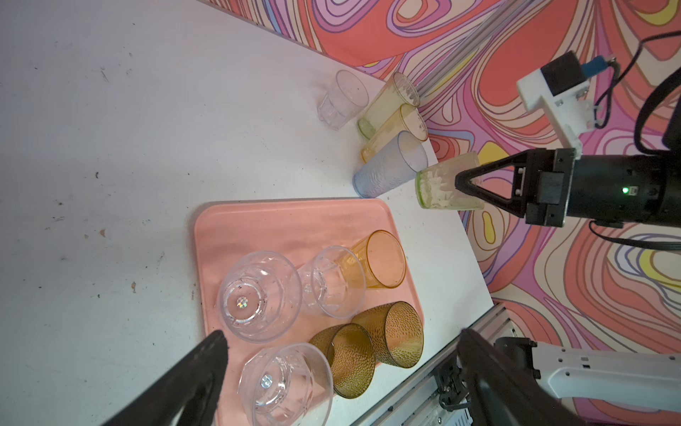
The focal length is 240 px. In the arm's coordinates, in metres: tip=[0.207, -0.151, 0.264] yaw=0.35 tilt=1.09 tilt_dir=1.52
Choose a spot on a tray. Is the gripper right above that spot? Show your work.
Tray: pixel (294, 228)
Spot straight below the gripper: (210, 345)
Gap right in the image ~ 0.086 m
Gap up in the image ~ 0.157 m
Image right, in the arm's axes = (cos(yaw), sin(yaw)) = (cos(0.35), sin(0.35)) = (0.939, 0.343)
Image up, in the arm's axes = (-sin(yaw), cos(yaw)) = (-0.343, 0.939)
Move = gap right * image right + gap up * image up = 0.086 * (0.939, 0.343) + 0.157 * (-0.343, 0.939) = (0.027, 0.177) m
Goal = tip + move = (0.207, -0.151) + (0.027, 0.177) = (0.234, 0.026) m
Length of the move = sqrt(0.027**2 + 0.177**2) = 0.179 m
Lined up (within 0.02 m)? 0.179 >= 0.02, so no
